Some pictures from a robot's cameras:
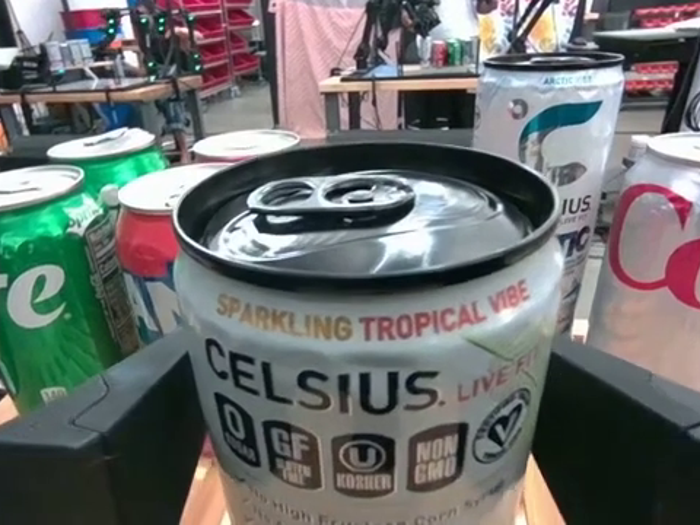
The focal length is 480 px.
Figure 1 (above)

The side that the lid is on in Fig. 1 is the left.
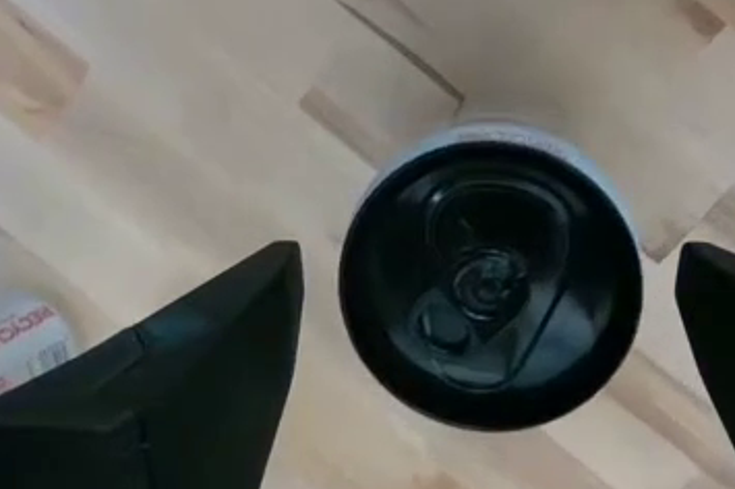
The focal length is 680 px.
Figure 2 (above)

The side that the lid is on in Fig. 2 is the right.
